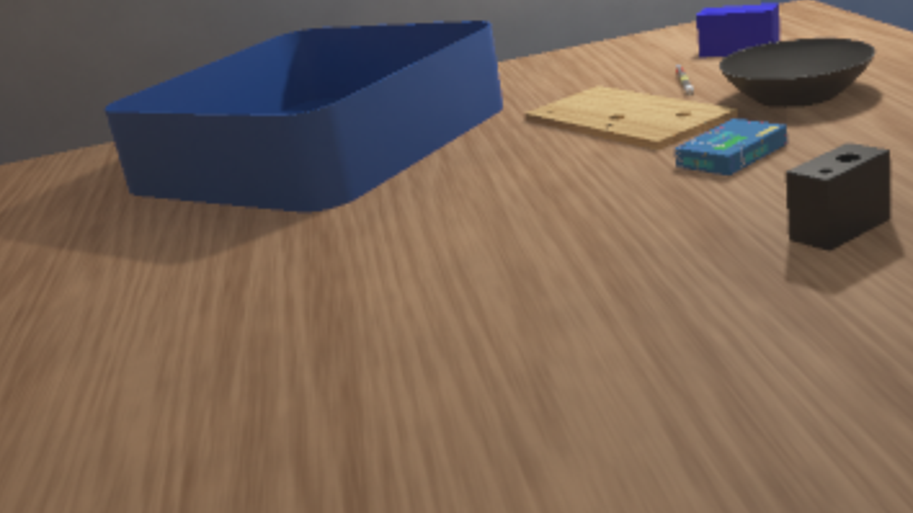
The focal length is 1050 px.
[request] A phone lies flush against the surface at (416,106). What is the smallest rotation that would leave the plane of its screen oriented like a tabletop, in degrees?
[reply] 90
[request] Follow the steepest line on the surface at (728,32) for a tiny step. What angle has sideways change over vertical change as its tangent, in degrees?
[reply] 0
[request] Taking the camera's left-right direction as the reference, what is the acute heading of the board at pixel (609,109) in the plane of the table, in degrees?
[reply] 55
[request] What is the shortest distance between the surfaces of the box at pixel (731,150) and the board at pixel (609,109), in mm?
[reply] 34
